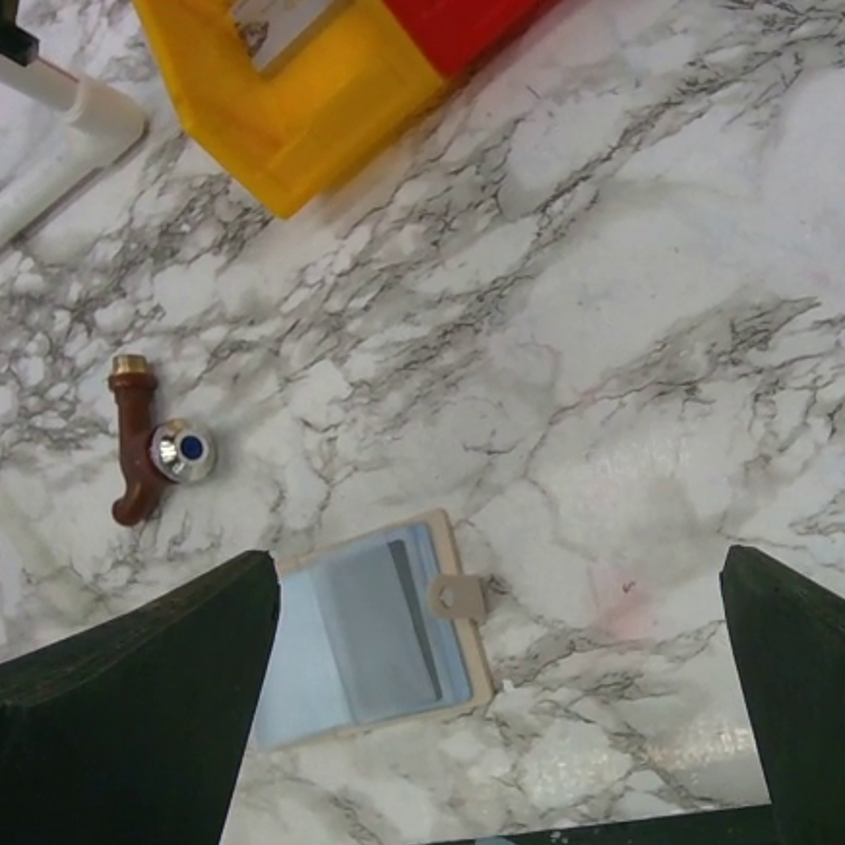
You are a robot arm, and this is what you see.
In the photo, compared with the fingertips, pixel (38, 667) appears lower.
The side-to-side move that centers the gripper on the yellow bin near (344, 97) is 8.6 centimetres left.
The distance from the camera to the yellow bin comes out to 38.8 centimetres.
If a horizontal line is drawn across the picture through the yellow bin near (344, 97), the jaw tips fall below it.
